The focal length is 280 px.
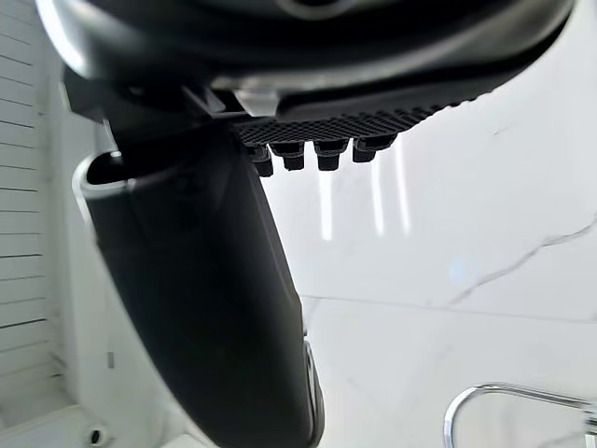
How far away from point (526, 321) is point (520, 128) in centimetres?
34.1

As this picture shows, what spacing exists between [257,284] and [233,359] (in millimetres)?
19

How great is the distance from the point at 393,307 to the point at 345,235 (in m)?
0.204

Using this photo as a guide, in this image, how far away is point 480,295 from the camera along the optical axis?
1.732 feet

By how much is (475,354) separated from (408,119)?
1.956ft

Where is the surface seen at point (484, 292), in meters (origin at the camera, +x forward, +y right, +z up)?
(0.525, 0.333, -0.120)

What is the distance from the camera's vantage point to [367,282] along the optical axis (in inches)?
26.47

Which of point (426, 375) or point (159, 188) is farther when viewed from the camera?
point (426, 375)

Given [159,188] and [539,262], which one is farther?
[539,262]

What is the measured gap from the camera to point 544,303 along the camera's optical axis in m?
0.468

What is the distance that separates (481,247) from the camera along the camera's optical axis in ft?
1.754

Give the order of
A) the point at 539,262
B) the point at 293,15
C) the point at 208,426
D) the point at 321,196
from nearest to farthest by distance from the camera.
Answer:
the point at 293,15
the point at 208,426
the point at 539,262
the point at 321,196

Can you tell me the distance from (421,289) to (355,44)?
0.620m

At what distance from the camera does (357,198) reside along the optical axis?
0.708 metres

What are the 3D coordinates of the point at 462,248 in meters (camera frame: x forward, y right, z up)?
(0.554, 0.308, -0.041)

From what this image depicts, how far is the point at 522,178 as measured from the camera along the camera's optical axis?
502 millimetres

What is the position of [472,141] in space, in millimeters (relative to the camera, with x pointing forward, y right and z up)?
(558, 330, 170)

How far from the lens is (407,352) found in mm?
603

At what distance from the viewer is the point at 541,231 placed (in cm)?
47.9

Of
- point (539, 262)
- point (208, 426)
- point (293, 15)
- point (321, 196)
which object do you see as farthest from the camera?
point (321, 196)

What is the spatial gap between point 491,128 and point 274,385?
63.5 cm

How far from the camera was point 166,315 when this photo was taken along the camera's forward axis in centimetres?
5.7

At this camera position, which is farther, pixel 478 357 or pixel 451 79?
pixel 478 357
